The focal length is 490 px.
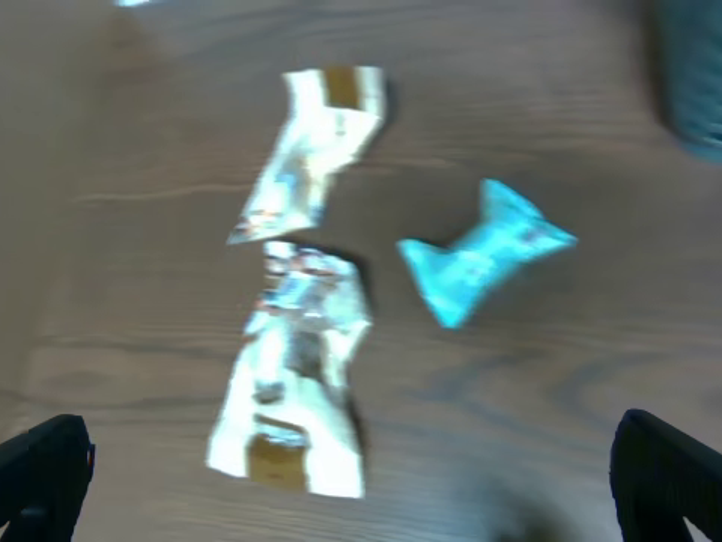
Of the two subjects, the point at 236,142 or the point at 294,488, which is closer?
the point at 294,488

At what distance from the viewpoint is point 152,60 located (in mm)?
679

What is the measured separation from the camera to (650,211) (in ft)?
1.403

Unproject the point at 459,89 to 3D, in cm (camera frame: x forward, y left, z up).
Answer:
(51.9, -10.1, 18.9)

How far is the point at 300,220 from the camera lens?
495mm

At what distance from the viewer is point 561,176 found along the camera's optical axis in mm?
458

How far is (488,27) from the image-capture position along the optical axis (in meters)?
0.535

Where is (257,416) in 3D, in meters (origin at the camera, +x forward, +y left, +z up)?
(0.440, 0.095, -0.133)

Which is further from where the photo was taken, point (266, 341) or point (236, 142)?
point (236, 142)

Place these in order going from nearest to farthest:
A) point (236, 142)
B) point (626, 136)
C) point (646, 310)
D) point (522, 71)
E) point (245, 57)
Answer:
1. point (646, 310)
2. point (626, 136)
3. point (522, 71)
4. point (236, 142)
5. point (245, 57)

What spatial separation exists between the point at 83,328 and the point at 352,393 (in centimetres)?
34.2

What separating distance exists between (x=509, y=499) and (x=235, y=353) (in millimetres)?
279

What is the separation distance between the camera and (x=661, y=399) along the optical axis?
0.381m

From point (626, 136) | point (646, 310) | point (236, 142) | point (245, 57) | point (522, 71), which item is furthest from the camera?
point (245, 57)

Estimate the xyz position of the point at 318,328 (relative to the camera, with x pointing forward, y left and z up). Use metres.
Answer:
(0.432, 0.039, -0.051)

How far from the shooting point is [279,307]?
47.4 cm

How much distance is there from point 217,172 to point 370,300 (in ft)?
0.838

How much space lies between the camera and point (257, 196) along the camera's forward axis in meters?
0.516

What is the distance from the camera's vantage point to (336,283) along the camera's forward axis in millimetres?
431

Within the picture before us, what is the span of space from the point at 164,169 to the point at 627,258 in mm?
515

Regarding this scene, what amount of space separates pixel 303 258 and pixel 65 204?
0.375m

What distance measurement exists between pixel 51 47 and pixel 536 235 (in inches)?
25.43
